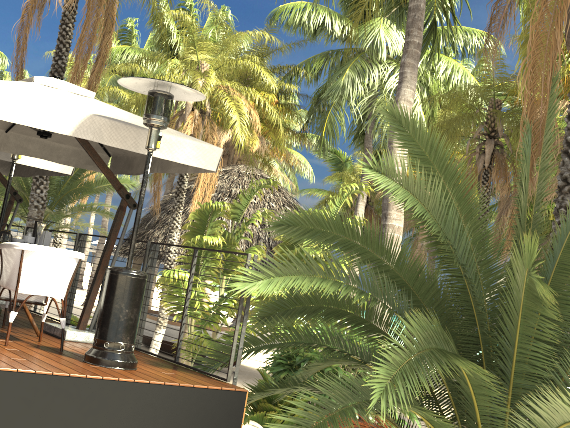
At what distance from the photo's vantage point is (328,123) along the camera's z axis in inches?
1241

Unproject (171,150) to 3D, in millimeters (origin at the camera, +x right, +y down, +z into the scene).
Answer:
(-956, -536, 7432)

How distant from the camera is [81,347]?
760cm

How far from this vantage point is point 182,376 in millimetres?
6774

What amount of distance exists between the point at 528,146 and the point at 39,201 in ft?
49.8

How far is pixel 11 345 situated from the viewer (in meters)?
6.87

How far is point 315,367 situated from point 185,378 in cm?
273

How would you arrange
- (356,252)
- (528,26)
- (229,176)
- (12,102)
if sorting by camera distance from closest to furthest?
(12,102), (356,252), (528,26), (229,176)

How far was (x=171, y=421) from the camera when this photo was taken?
6.29m

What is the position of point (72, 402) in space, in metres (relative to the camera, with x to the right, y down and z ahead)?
(-1.39, 1.23, 5.87)

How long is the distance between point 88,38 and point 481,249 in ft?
49.2

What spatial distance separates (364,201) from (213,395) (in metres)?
25.9

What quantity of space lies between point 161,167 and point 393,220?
6.90m

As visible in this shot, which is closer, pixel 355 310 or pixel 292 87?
pixel 355 310

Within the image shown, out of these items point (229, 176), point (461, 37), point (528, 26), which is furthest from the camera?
point (461, 37)

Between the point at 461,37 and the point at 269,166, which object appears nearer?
the point at 461,37

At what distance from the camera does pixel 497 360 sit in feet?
25.9

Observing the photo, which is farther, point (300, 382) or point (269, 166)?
point (269, 166)

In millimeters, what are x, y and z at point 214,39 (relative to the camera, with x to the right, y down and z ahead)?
(-3394, -8398, 42131)

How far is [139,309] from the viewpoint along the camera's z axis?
6687 millimetres

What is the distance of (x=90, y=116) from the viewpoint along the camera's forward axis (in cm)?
701

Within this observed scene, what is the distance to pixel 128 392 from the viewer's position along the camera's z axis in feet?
20.0

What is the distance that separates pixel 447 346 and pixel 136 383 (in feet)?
7.26
